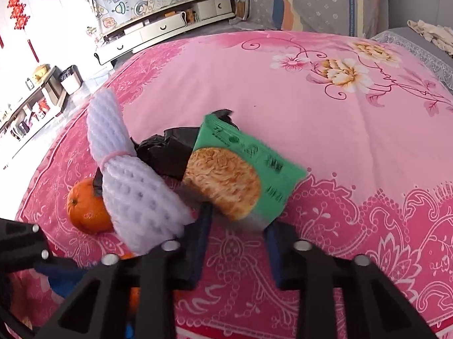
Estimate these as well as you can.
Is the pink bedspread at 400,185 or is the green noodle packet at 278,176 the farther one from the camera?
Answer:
The pink bedspread is further away.
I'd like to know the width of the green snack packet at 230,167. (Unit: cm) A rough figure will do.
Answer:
Around 4 cm across.
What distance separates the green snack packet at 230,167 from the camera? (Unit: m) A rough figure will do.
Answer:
Close to 0.11 m.
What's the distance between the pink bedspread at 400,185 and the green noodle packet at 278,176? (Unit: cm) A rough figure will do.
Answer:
Around 12 cm, point to point.
